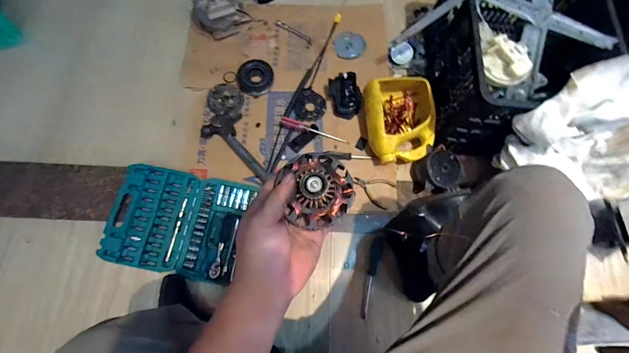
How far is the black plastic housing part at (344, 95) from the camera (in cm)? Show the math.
Edges: (347, 72), (347, 119)
Real size across the view: about 13.7 cm
Size in the image = 119 - 72 = 47 px
Focal length: about 310 px
Distance = focal length * real size / size in the image = 310 * 13.7 / 47 = 90.4 cm
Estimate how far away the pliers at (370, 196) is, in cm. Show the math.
Edges: (353, 177), (388, 208)
Real size across the view: about 12.8 cm
Size in the image = sqrt((388 - 353)^2 + (208 - 177)^2) = 47 px
Distance = focal length * real size / size in the image = 310 * 12.8 / 47 = 84.4 cm
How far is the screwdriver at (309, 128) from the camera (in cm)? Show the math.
Edges: (280, 120), (347, 141)
Real size across the view: about 19.9 cm
Size in the image = sqrt((347 - 280)^2 + (141 - 120)^2) = 70 px
Distance = focal length * real size / size in the image = 310 * 19.9 / 70 = 88.1 cm
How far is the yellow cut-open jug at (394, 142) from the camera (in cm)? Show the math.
Edges: (394, 77), (394, 162)
Real size across the view: about 23.4 cm
Size in the image = 162 - 77 = 85 px
Distance = focal length * real size / size in the image = 310 * 23.4 / 85 = 85.3 cm
